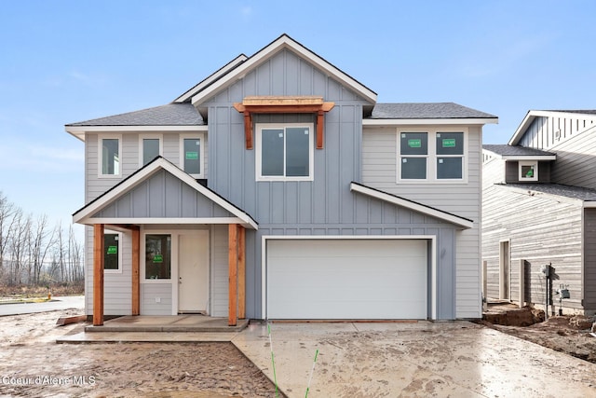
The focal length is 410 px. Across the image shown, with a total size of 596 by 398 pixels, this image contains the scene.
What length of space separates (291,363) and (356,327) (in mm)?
3334

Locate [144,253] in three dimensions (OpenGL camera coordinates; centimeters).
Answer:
(-406, -145, -1098)

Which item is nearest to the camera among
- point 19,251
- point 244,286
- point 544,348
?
point 544,348

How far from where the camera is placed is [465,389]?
5.55 metres

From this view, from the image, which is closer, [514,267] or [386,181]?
[386,181]

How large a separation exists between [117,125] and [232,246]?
4752 millimetres

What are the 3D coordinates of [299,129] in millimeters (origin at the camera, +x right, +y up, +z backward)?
(36, 1788, -10625)

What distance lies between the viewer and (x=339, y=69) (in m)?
10.5

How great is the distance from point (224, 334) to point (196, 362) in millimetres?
1812

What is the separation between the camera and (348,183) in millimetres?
10477

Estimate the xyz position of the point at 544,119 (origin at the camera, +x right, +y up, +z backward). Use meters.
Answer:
(10.20, 3.28, -17.19)

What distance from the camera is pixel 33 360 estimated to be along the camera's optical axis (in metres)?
7.24

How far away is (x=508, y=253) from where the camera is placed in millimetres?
16312

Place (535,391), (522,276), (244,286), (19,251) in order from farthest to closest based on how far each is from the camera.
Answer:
(19,251)
(522,276)
(244,286)
(535,391)

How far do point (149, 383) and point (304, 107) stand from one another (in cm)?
685

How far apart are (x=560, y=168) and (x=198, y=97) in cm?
1391

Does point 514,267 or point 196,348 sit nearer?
point 196,348

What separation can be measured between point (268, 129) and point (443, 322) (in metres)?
6.46

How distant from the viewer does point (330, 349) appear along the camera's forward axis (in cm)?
753

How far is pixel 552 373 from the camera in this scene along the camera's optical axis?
621cm

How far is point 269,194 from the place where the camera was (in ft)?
34.5

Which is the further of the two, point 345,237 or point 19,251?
point 19,251

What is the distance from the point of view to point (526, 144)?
61.7 feet
